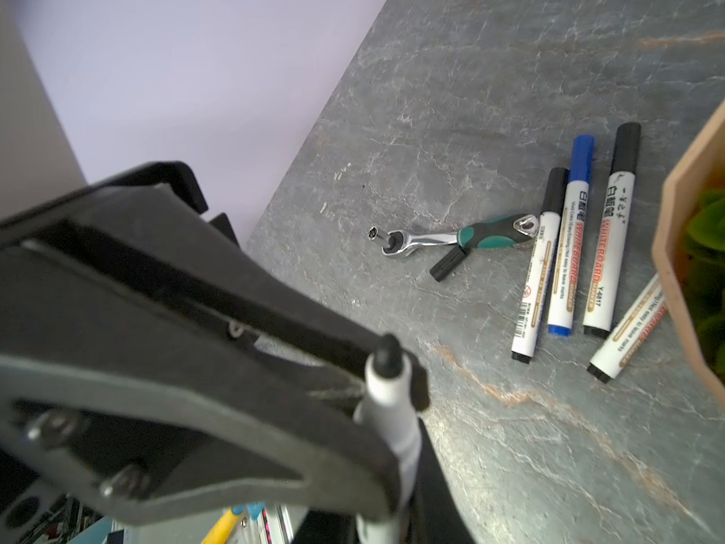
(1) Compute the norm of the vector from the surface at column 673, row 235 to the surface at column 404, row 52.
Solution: about 0.416 metres
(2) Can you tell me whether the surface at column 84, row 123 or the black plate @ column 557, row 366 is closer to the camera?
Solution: I can't spot any black plate.
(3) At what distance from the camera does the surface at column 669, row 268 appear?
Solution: about 0.085 metres
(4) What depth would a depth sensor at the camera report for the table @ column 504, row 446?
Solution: about 0.214 metres
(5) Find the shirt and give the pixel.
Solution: No shirt in view, so I can't say.
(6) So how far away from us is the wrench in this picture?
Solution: about 0.265 metres
